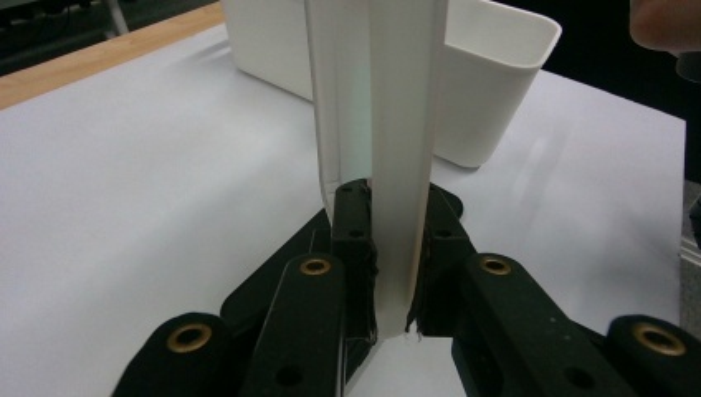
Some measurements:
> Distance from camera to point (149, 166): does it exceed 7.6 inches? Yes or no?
yes
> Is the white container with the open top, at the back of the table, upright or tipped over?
The white container is standing upright.
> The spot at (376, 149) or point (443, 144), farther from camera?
point (443, 144)
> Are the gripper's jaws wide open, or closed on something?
Closed on something
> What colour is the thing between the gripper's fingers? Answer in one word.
White
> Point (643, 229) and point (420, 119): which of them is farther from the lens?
point (643, 229)
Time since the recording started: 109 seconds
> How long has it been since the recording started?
109 seconds
